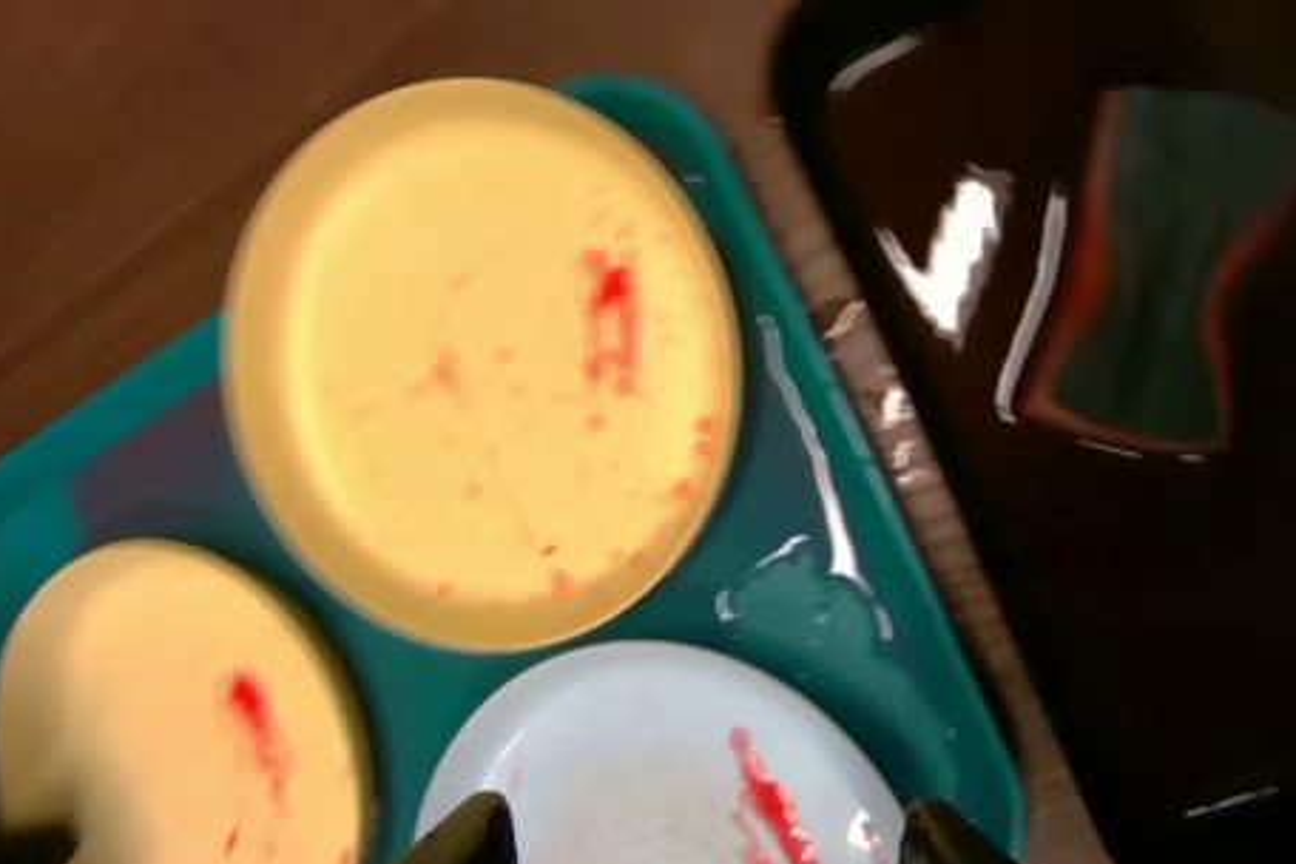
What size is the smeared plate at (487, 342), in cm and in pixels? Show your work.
Real size: about 19.1 cm
Edges: (481, 81), (481, 649)
Size in the image = 649 - 81 = 568 px
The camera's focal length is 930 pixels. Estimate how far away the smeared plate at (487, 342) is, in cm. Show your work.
Depth = focal length * real size / size in the image = 930 * 19.1 / 568 = 31.3 cm
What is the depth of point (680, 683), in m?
0.307
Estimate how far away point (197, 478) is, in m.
0.375
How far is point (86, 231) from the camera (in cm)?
38.6
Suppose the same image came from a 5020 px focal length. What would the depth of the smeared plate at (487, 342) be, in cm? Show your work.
Depth = focal length * real size / size in the image = 5020 * 19.1 / 568 = 168.8 cm
